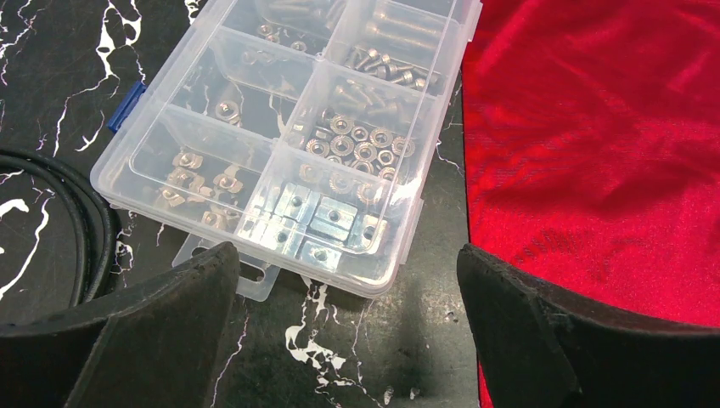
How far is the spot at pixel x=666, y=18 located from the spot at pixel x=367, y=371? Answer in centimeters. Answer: ~32 cm
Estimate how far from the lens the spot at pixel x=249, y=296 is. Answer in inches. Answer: 7 in.
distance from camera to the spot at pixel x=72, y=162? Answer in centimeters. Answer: That's 20 cm.
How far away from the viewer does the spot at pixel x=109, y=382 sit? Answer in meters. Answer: Somewhere near 0.07 m.
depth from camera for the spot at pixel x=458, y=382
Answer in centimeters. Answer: Depth: 17 cm.
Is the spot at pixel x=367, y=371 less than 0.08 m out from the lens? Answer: No.
